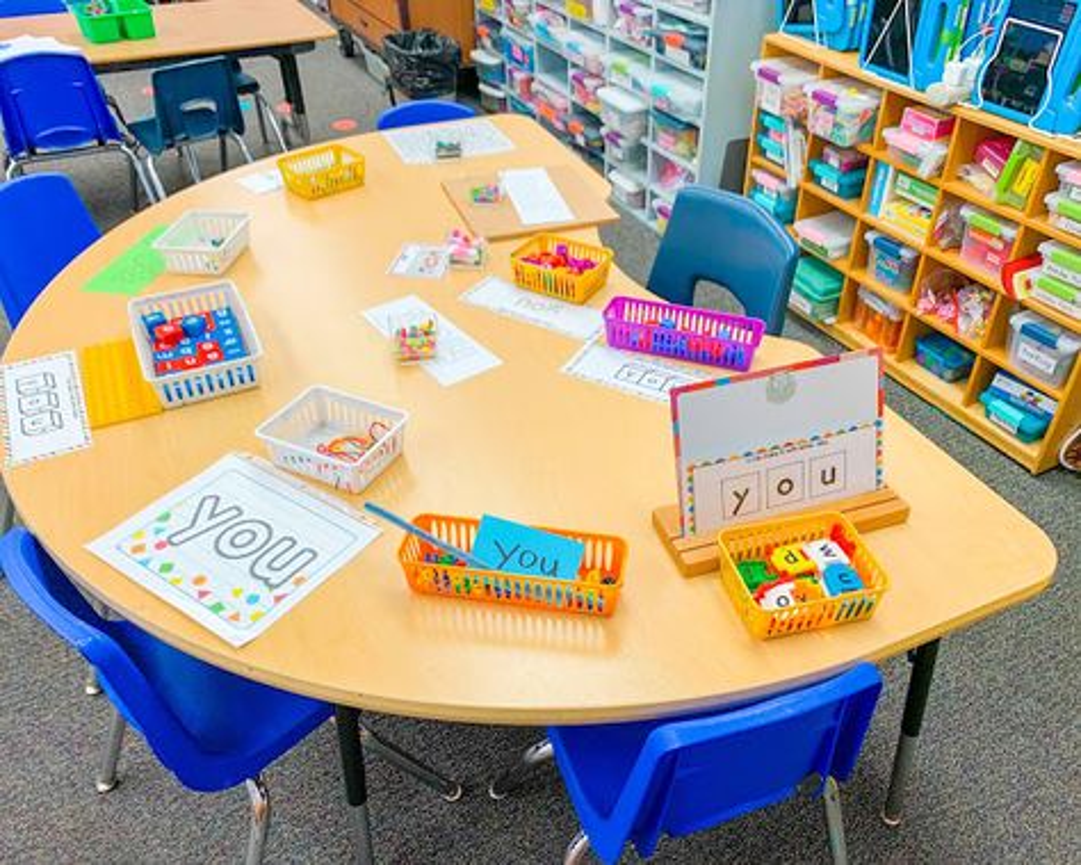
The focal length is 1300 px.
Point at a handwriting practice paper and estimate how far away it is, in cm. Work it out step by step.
Pixel: (236, 546)
Opposite edges: (87, 548), (377, 532)
Apparent size = √((377 - 87)² + (548 - 532)²) = 290 px
True size ≈ 34.8 cm
Depth = focal length × true size / apparent size = 1300 × 34.8 / 290 = 156.0 cm
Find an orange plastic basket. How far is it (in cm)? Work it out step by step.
Pixel: (514, 585)
Opposite edges: (397, 558), (621, 585)
Apparent size = √((621 - 397)² + (585 - 558)²) = 226 px
True size ≈ 25.7 cm
Depth = focal length × true size / apparent size = 1300 × 25.7 / 226 = 147.8 cm
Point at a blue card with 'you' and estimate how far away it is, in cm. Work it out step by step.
Pixel: (527, 551)
Opposite edges: (477, 537), (580, 562)
Apparent size = √((580 - 477)² + (562 - 537)²) = 106 px
True size ≈ 12.3 cm
Depth = focal length × true size / apparent size = 1300 × 12.3 / 106 = 150.8 cm
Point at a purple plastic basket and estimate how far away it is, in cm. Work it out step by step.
Pixel: (683, 332)
Opposite edges: (605, 320), (758, 345)
Apparent size = √((758 - 605)² + (345 - 320)²) = 155 px
True size ≈ 22.3 cm
Depth = focal length × true size / apparent size = 1300 × 22.3 / 155 = 187.0 cm
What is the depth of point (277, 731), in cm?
160.9
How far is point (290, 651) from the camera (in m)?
1.437
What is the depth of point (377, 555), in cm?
155.0
